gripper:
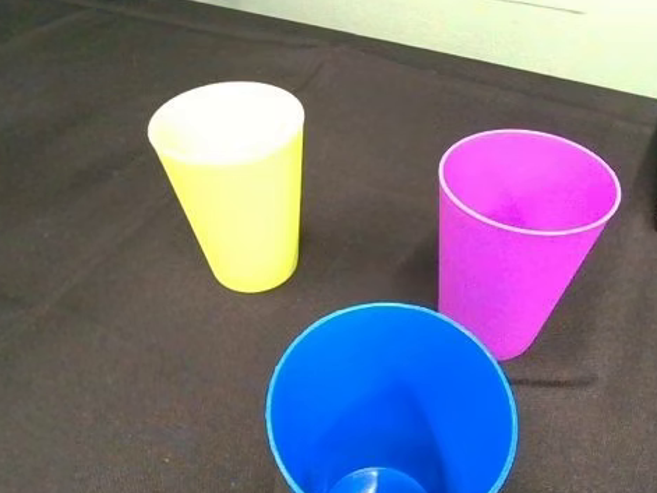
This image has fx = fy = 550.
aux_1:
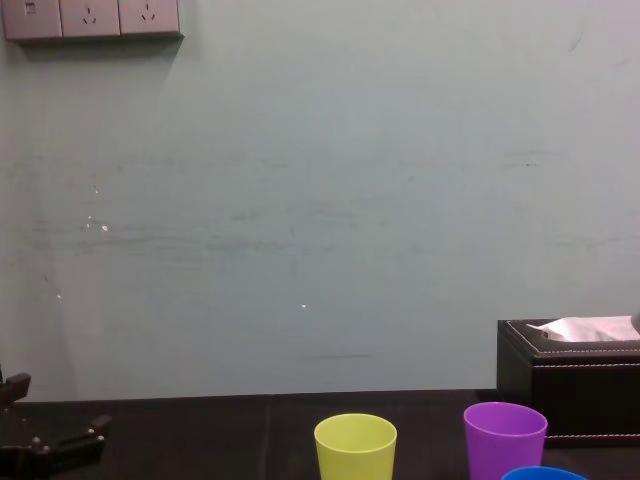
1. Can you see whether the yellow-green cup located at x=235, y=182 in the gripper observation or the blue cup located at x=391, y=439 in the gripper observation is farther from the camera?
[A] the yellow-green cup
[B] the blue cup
A
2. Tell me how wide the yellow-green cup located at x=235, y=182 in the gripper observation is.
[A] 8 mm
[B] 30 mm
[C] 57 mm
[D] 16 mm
C
